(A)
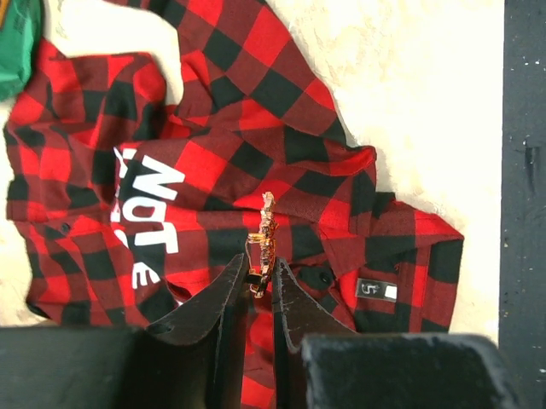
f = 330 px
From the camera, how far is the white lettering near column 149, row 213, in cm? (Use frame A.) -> 27.6 centimeters
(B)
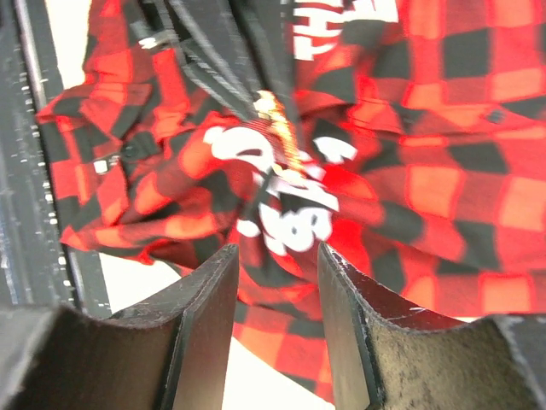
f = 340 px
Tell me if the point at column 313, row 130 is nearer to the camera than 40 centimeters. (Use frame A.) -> yes
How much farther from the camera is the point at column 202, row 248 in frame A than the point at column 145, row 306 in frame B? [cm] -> 21.7 centimeters
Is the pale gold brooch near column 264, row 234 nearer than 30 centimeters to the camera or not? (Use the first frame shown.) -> yes
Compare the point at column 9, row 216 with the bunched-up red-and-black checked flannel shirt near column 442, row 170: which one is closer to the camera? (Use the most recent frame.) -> the bunched-up red-and-black checked flannel shirt near column 442, row 170
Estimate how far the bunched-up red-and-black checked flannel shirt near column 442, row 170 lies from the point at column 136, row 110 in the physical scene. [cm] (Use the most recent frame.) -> 27.3 centimeters
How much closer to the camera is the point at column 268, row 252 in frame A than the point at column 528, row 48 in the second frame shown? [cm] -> 14.8 centimeters
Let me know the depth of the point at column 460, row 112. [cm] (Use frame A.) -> 25.9 centimeters
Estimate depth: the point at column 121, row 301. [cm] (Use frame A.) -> 41.4 centimeters
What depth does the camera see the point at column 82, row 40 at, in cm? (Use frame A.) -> 38.5 centimeters
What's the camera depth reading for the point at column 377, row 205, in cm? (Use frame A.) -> 26.6 centimeters
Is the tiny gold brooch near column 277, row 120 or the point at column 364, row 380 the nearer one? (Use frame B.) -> the point at column 364, row 380
